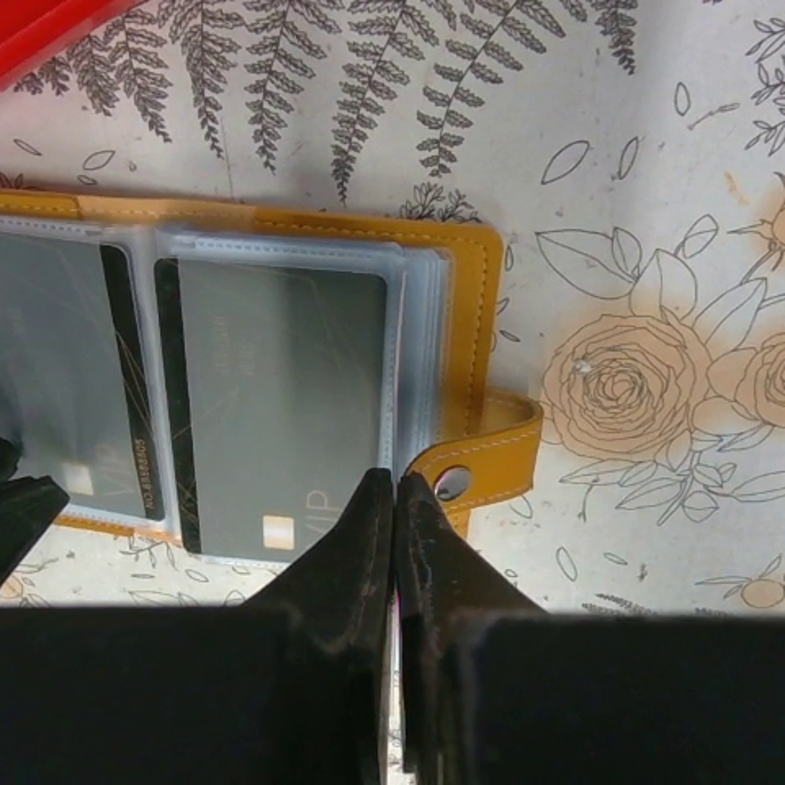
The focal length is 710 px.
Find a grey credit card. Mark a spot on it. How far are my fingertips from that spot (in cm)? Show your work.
Where the fingertips would meet: pixel (397, 487), depth: about 14.9 cm
Grey credit card: pixel (270, 327), depth: about 17.0 cm
Ahead = object depth - fingertip depth = 17.0 - 14.9 = 2.1 cm
Right of the fingertips: about -3.0 cm
Down from the fingertips: about -3.6 cm
Straight-line distance = sqrt(ahead^2 + right^2 + down^2) = sqrt(2.1^2 + (-3.0)^2 + (-3.6)^2) = 5.1 cm
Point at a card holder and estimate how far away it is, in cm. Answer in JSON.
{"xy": [20, 363], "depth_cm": 18.7}
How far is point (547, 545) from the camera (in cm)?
20.1
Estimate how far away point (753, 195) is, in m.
0.153
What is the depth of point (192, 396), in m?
0.181
